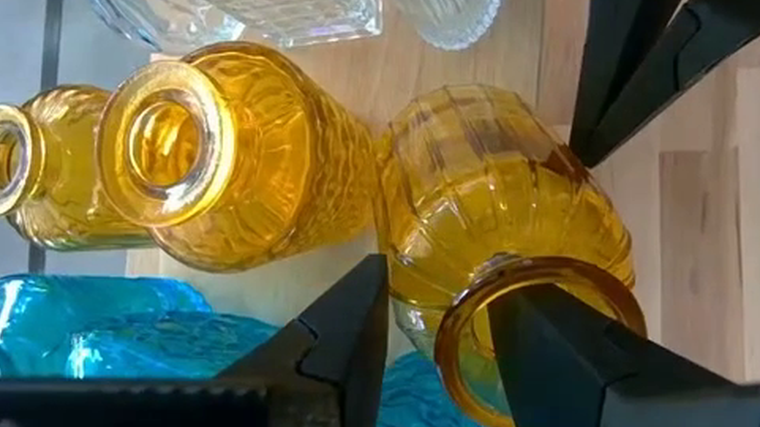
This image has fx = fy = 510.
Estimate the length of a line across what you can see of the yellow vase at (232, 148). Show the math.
True size ≈ 6.5 cm
Edges: (204, 47), (265, 262)
Apparent size = √((265 − 204)² + (262 − 47)²) = 223 px
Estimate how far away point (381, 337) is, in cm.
8.7
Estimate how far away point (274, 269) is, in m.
0.232
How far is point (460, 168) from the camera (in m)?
0.105
